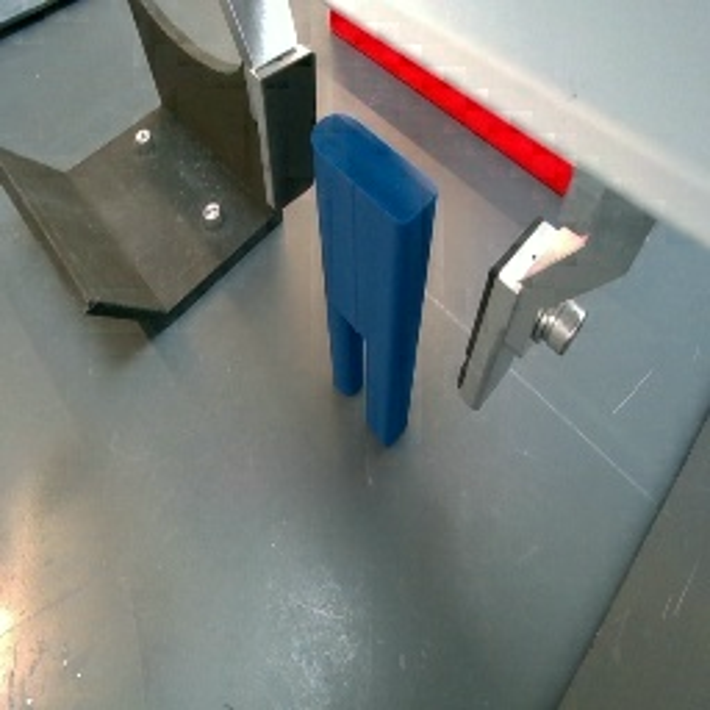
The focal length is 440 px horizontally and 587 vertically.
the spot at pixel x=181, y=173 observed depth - 26.1 centimetres
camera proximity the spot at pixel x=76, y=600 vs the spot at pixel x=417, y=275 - the spot at pixel x=417, y=275
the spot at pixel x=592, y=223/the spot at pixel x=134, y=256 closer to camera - the spot at pixel x=592, y=223
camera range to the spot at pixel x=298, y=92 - 14.4 centimetres
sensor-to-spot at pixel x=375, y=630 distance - 16.1 centimetres
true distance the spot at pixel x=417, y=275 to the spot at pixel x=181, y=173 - 19.4 centimetres
